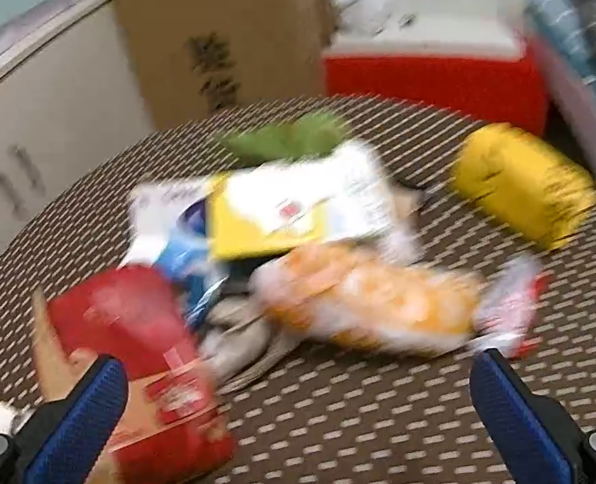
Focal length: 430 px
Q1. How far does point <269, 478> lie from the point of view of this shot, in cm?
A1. The depth is 18.9 centimeters.

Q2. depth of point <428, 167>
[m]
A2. About 0.328 meters.

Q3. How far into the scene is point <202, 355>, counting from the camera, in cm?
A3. It's 21.0 centimeters away.

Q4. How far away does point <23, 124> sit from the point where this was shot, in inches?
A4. Estimated at 26.6 inches.

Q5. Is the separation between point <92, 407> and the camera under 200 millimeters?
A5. yep

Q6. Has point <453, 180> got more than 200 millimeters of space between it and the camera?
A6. yep

